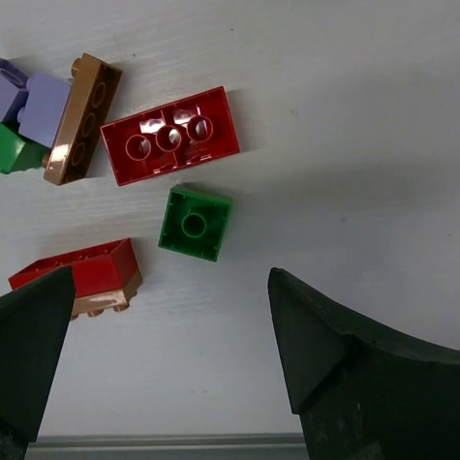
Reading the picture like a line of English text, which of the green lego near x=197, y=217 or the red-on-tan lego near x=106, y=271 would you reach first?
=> the red-on-tan lego
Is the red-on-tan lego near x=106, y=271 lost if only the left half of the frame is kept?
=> no
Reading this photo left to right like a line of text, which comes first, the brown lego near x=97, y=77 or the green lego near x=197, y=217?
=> the brown lego
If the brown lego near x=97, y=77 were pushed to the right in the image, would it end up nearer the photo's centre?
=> yes
